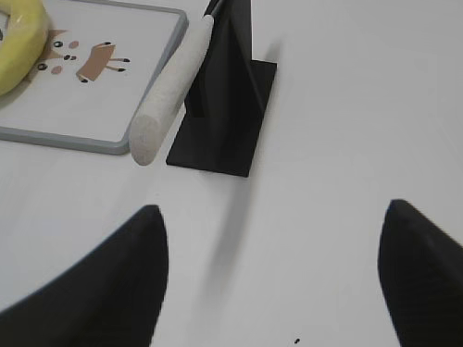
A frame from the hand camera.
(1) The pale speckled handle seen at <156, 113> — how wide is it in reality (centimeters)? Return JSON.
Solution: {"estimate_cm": 2.0}
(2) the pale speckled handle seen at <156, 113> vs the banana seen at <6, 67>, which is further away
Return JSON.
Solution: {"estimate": "banana"}
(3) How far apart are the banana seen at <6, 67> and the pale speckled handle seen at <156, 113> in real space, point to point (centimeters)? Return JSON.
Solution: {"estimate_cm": 27.3}
